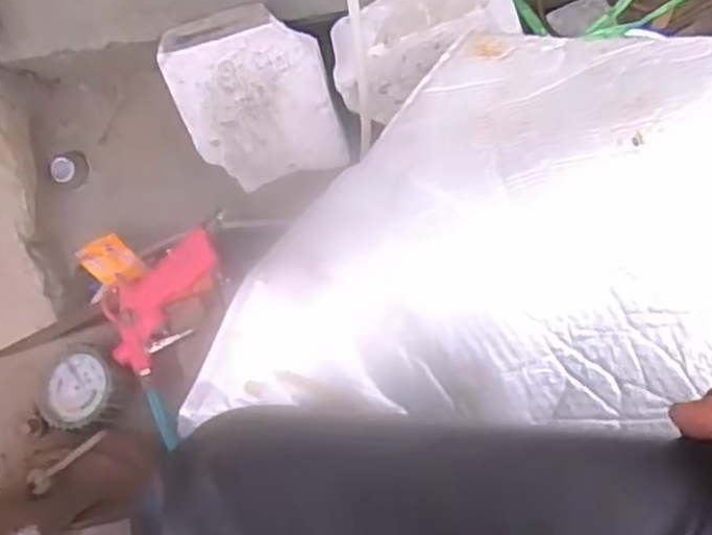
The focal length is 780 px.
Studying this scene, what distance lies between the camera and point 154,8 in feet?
3.601

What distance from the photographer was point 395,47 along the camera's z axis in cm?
100.1

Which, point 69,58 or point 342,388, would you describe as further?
point 69,58

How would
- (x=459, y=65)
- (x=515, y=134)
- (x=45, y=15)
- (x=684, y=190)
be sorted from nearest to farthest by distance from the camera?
(x=684, y=190), (x=515, y=134), (x=459, y=65), (x=45, y=15)

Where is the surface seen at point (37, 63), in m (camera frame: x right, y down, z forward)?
(-0.476, -0.305, 1.163)

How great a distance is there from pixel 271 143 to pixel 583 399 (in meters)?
0.628

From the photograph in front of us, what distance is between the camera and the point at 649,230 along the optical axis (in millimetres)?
586

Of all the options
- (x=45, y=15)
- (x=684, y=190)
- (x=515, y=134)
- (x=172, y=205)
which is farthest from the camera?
(x=172, y=205)

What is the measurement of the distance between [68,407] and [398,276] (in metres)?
0.289

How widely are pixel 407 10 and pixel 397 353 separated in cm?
54.8

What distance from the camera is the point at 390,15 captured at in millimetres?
1011

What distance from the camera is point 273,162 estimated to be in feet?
3.613

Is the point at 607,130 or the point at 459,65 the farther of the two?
the point at 459,65

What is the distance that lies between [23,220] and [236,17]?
1.484 ft

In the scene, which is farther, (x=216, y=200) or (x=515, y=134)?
(x=216, y=200)

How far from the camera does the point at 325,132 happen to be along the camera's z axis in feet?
3.560

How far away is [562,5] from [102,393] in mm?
817

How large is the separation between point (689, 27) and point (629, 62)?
2.372 feet

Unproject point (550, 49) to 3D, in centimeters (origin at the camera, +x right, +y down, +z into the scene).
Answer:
(18.0, -20.1, 72.6)

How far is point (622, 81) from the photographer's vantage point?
2.145ft

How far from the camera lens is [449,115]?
2.274 ft

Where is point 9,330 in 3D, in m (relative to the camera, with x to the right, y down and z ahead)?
(-0.533, 0.096, 1.198)

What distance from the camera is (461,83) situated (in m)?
0.722
